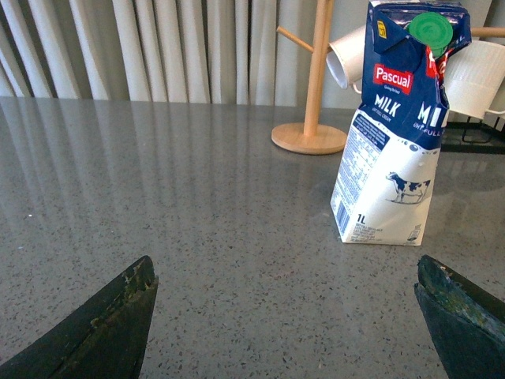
Operator: Please give the horizontal and the vertical move that line up the jaws with the small white cup at column 344, row 61.
1. 119mm to the left, 12mm up
2. 119mm to the right, 12mm up
Robot: 2.
Operator: wrist cam says up or down from the gripper axis for the green cap?
1. down
2. up
Robot: 2.
Operator: Tell me how far the end effector's fingertips are from the wooden mug tree at column 309, row 137.
1. 1210mm
2. 724mm
3. 433mm
Robot: 3.
Operator: How far should the hand move laterally to line up with the green cap?
1. 113mm to the left
2. 113mm to the right
Robot: 2.
Operator: Along the direction of approach, how far does the green cap lie ahead of the tips?
1. 167mm
2. 88mm
Robot: 1.
